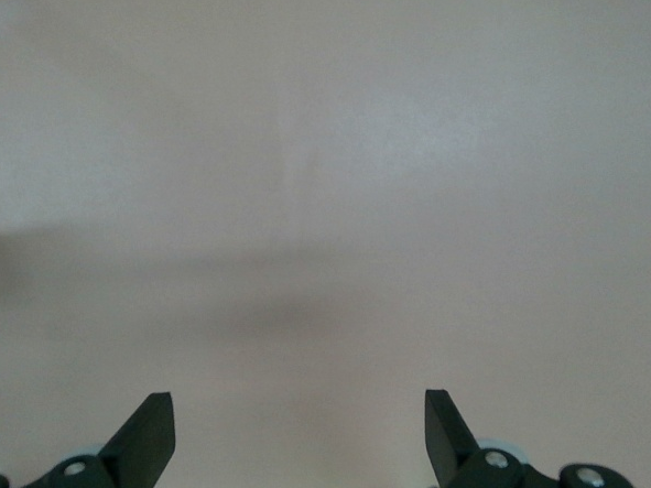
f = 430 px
(1) The spot at column 22, row 399 and the spot at column 207, row 12: which of them is farther from the lens?
1. the spot at column 22, row 399 2. the spot at column 207, row 12
Solution: 1
(2) Compute the depth of the spot at column 369, row 84 in camera coordinates.
1. 0.613 m 2. 0.306 m
Solution: 1
(3) How far into the scene is the spot at column 278, row 51, counting from the camera?
1. 1.164 m 2. 0.614 m
Solution: 2
(4) Check: the spot at column 405, row 279 nearer than 0.3 m to camera?
1. No 2. Yes
Solution: 1
